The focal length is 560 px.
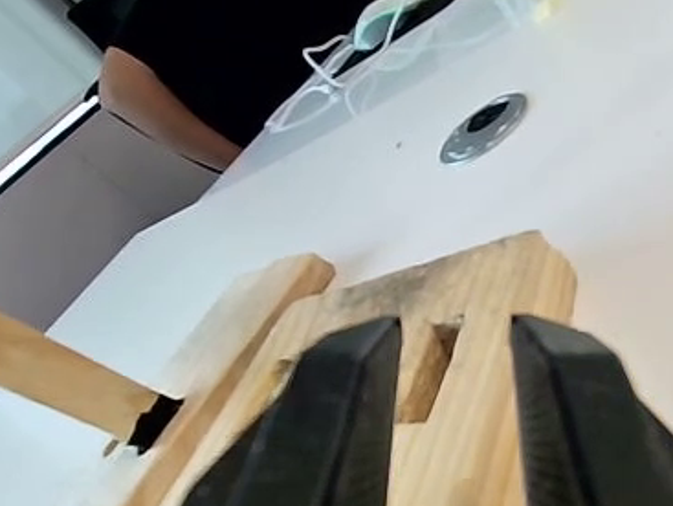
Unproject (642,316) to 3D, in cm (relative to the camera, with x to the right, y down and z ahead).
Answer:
(8.3, 1.7, 14.0)

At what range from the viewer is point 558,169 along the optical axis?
0.743ft

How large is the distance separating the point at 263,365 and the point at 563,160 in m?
0.153

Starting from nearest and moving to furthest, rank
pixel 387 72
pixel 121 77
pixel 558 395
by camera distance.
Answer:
pixel 558 395, pixel 387 72, pixel 121 77

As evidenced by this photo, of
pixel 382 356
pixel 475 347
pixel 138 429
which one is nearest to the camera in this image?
pixel 382 356

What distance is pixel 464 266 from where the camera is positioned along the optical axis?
17.6 cm

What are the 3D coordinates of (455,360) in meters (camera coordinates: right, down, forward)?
(0.032, 0.029, 0.146)

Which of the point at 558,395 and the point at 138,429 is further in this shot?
the point at 138,429

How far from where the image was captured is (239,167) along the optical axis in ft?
2.702

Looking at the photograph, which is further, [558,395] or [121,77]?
[121,77]

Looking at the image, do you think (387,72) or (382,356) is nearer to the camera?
(382,356)

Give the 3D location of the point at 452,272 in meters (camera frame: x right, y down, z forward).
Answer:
(0.037, 0.006, 0.178)

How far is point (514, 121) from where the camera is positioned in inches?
11.43

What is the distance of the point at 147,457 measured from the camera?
9.50 inches

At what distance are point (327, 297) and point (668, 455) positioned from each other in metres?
0.178

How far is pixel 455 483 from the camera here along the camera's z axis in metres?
0.118

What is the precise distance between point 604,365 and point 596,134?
0.591 ft

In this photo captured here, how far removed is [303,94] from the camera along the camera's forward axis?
910 mm

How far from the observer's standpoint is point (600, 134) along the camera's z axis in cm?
22.3

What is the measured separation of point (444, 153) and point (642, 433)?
0.280 m

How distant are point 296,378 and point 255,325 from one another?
0.199 metres

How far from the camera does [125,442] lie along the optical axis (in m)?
0.251

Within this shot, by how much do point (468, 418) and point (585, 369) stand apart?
61 millimetres
